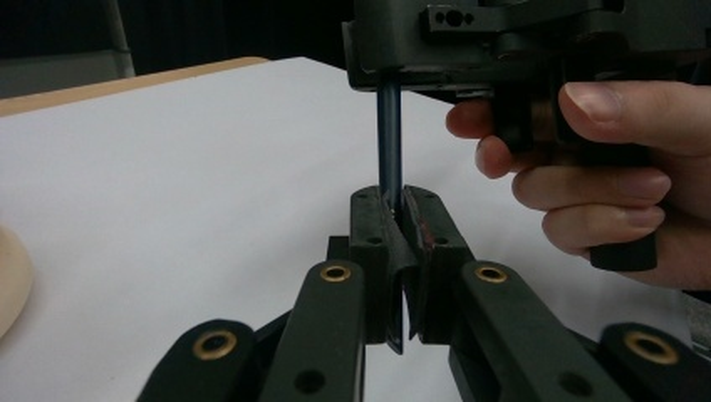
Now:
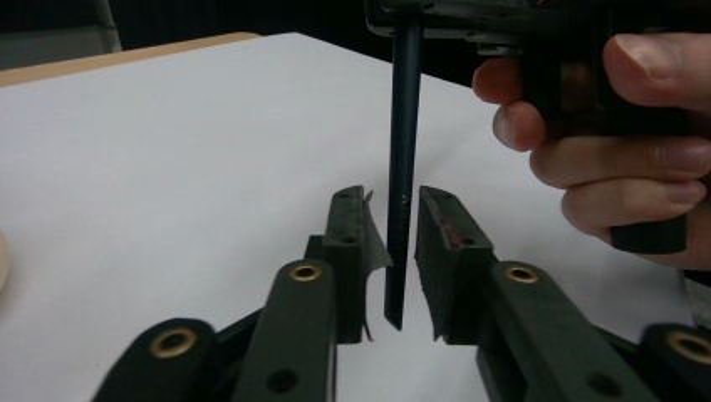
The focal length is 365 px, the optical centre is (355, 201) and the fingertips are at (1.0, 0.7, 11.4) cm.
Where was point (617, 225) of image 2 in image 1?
[589, 246]
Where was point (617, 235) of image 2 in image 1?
[595, 254]
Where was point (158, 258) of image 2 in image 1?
[170, 273]
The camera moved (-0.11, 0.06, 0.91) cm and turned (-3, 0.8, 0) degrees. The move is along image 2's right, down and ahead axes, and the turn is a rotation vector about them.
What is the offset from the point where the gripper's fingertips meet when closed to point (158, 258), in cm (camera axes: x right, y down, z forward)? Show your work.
In image 1: (170, 273)
Lens distortion: small
With the camera's turn undone = (170, 273) rotated by (3, -0.8, 0) degrees = (165, 254)
Disparity in x = 165 - 158 = 7 px, too small to triangulate
Depth by eye ~ 18.1 cm
Right of the camera ~ -9.9 cm
Down from the camera ~ 2.9 cm
Offset = (right, down, depth) - fingertips = (-9.9, 2.9, 18.1) - (1.0, 0.7, 11.4) = (-10.9, 2.2, 6.7) cm
Is that point where the fingertips would close? no
